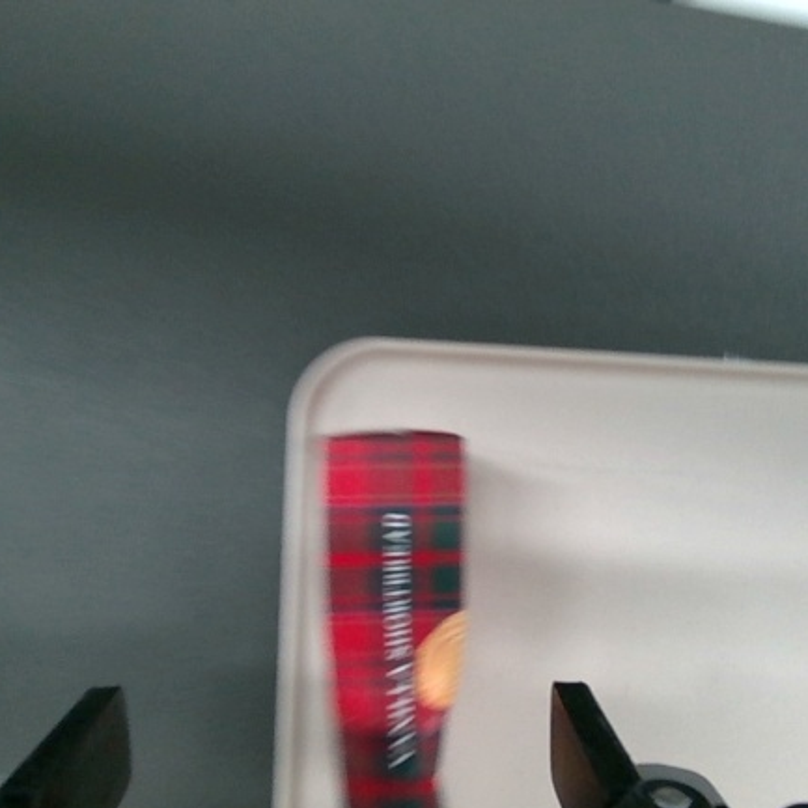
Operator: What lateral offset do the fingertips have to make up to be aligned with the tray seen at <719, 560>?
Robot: right 6.1 inches
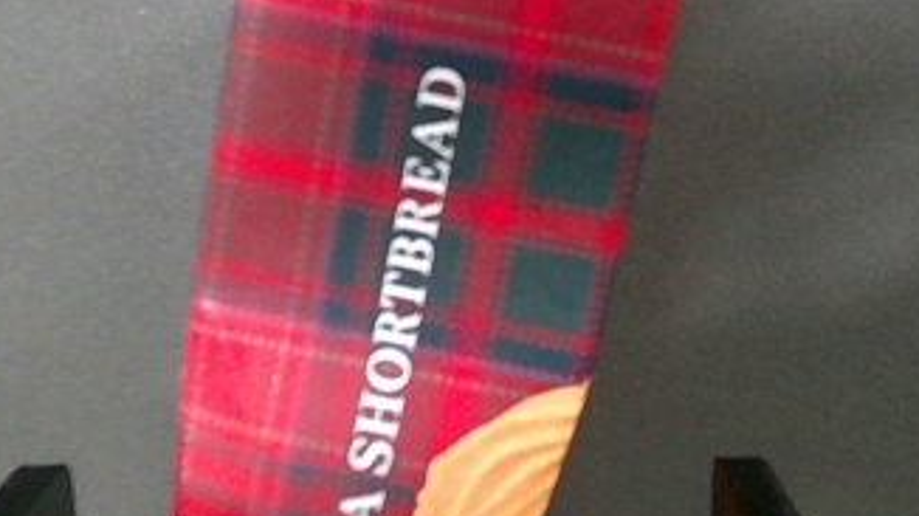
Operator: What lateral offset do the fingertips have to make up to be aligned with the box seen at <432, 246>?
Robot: right 0.3 inches
